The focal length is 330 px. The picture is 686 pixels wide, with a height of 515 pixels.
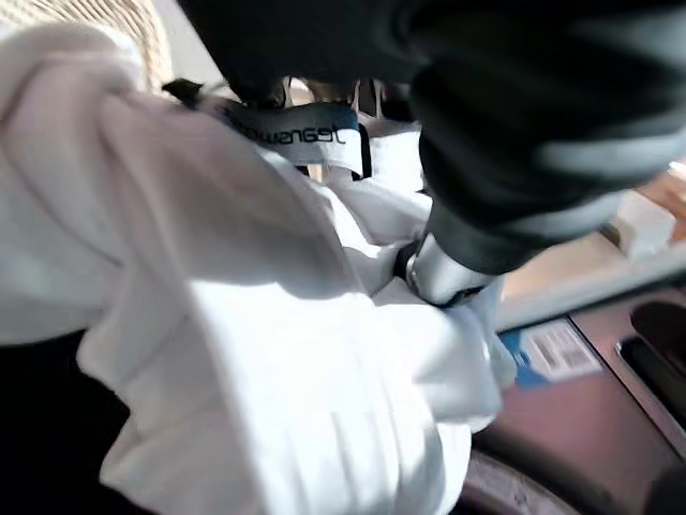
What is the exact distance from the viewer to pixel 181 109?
0.091 m

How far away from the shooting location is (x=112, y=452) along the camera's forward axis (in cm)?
9.0

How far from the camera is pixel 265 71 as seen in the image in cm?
7.3

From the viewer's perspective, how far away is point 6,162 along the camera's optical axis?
3.06 inches

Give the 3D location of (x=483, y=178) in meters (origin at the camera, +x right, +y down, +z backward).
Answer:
(0.025, -0.019, -0.064)

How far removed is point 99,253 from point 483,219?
3.60 inches

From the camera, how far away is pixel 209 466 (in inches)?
3.29

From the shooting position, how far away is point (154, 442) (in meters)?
0.087

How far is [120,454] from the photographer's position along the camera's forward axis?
0.089 meters

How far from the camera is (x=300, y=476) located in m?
0.079

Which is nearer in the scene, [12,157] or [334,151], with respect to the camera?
[12,157]

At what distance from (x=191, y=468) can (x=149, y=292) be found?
4.5cm

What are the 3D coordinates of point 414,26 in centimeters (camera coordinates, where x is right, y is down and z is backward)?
(1.0, -3.9, -5.3)

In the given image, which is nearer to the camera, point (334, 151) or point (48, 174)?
point (48, 174)

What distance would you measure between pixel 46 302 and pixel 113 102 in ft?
0.180

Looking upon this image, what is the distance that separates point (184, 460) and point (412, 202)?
0.099 m
